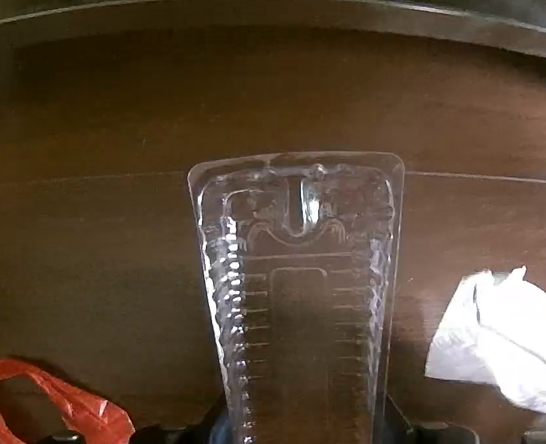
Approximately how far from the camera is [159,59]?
315mm

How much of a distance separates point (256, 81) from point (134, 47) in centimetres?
9.0

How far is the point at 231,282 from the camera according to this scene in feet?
0.387

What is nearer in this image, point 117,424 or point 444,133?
point 117,424

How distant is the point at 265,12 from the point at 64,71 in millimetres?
161

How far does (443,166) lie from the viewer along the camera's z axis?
0.318m

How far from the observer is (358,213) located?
116 millimetres

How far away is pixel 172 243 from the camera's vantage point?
11.85 inches

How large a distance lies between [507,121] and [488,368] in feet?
0.589

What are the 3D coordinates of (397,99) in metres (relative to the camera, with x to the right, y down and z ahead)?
(0.084, -0.086, 0.321)

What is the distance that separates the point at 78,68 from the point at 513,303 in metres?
0.345

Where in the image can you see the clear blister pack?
(303,348)

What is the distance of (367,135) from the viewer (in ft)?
1.038

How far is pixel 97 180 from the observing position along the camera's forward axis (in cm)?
30.3

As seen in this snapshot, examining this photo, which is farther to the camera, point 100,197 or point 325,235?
point 100,197

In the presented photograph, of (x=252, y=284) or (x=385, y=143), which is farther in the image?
(x=385, y=143)

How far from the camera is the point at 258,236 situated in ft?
0.384

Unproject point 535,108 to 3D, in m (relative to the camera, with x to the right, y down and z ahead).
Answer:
(0.198, -0.093, 0.330)
